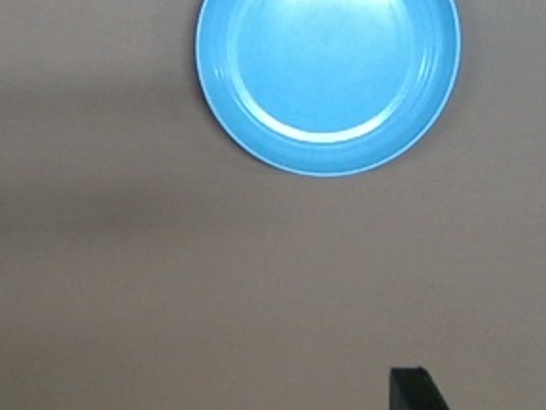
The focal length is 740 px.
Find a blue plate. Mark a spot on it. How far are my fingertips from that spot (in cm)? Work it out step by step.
Where the fingertips would meet: pixel (175, 380), depth: about 16.4 cm
Blue plate: pixel (327, 38), depth: about 56.9 cm
Forward = object depth - fingertip depth = 56.9 - 16.4 = 40.5 cm
Right of the fingertips: about 9.1 cm
Down from the fingertips: about -11.7 cm
Total distance = sqrt(forward^2 + right^2 + down^2) = sqrt(40.5^2 + 9.1^2 + (-11.7)^2) = 43.1 cm
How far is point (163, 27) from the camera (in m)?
0.574
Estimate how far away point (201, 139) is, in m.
0.589
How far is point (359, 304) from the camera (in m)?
0.610
